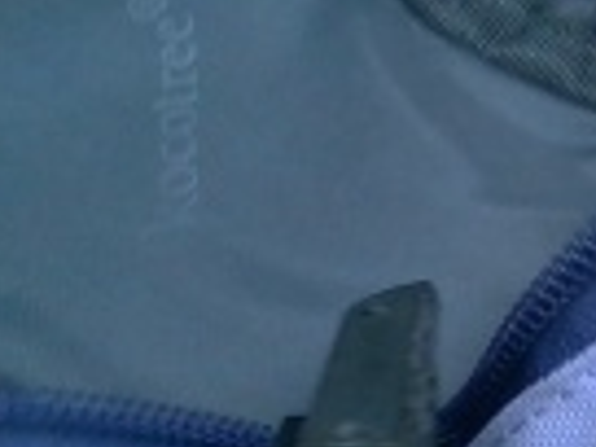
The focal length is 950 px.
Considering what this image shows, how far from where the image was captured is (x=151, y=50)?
15.2cm

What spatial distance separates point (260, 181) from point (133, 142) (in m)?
0.020

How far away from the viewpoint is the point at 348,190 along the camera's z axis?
12.7 cm

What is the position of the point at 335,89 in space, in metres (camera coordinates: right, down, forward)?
(0.006, -0.019, 0.139)

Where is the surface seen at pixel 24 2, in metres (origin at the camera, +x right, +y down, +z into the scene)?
(-0.042, -0.034, 0.165)

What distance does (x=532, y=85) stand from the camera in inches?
5.21

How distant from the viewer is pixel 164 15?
157mm

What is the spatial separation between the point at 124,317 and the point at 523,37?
6.7 cm

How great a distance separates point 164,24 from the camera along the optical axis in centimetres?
15.6

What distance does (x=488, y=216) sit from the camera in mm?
120

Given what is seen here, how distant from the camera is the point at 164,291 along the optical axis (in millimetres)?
121

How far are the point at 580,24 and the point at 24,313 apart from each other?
83mm

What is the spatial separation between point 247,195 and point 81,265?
0.074 feet

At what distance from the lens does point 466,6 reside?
140 millimetres

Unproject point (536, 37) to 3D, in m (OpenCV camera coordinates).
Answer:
(0.034, -0.027, 0.134)

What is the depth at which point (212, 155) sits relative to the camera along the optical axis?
5.34 inches

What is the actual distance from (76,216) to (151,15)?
1.61 inches
